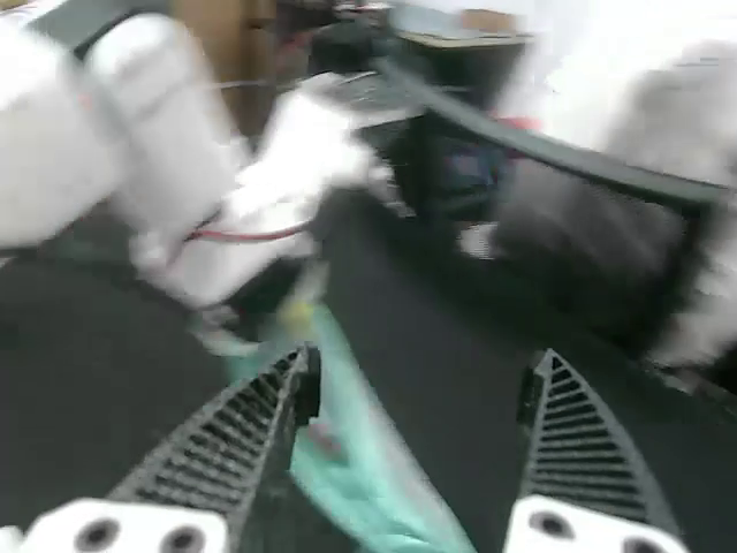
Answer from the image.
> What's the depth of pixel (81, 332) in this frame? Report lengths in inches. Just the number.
17.7
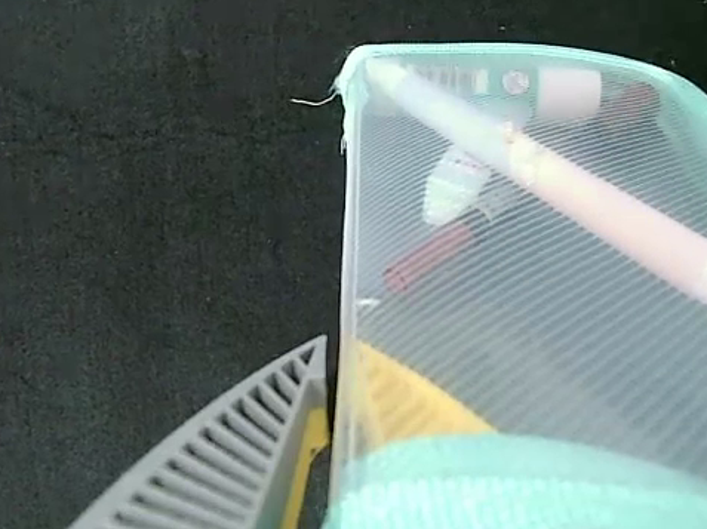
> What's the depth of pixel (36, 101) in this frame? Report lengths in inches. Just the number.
12.3
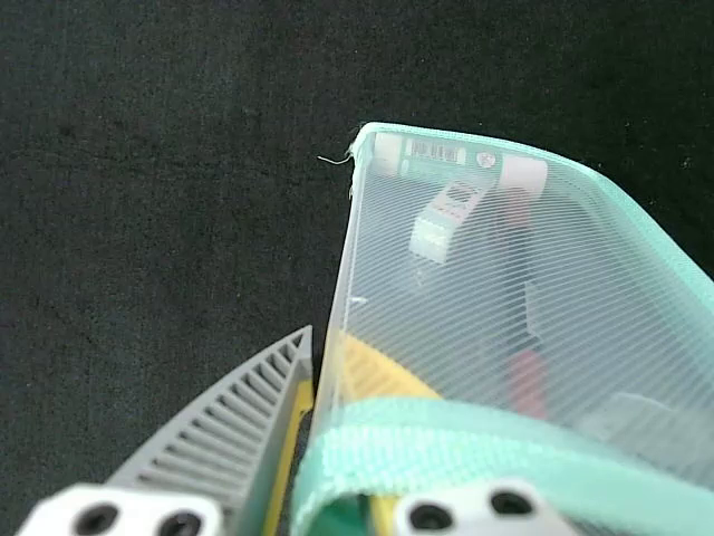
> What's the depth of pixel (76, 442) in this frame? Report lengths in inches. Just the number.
11.6
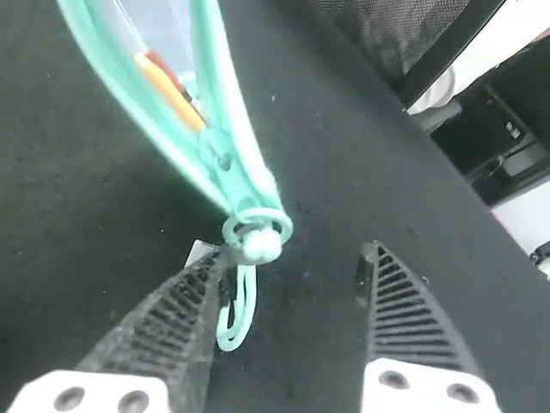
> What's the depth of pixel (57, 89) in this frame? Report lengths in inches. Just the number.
11.0
